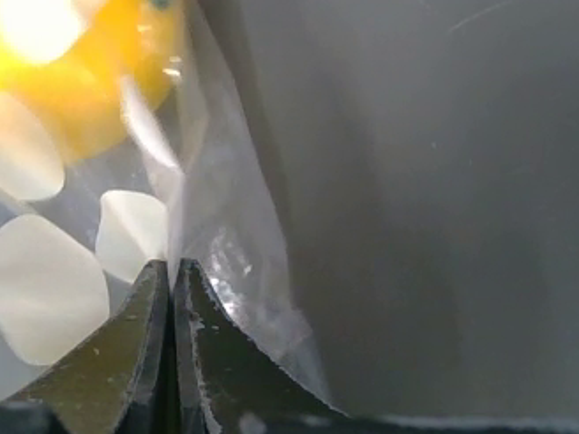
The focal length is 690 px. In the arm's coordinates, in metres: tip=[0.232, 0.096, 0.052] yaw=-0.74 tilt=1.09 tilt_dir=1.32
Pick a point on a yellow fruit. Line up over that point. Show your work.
Yellow fruit: pixel (71, 6)
Spot straight below the gripper: (271, 260)
Gap right in the image ≈ -0.026 m
Gap up in the image ≈ 0.061 m
Image right, in the arm's axes = (cos(yaw), sin(yaw)) = (cos(-0.74), sin(-0.74)) = (0.738, -0.674)
Image up, in the arm's axes = (-sin(yaw), cos(yaw)) = (0.674, 0.738)
Move = gap right · image right + gap up · image up = -0.026 · (0.738, -0.674) + 0.061 · (0.674, 0.738) = (0.022, 0.063) m
Target = tip + move = (0.232, 0.096) + (0.022, 0.063) = (0.254, 0.159) m
Length of the move = √(0.022² + 0.063²) = 0.067 m
Lined up already (within 0.02 m)? 0.067 ≥ 0.02, so no
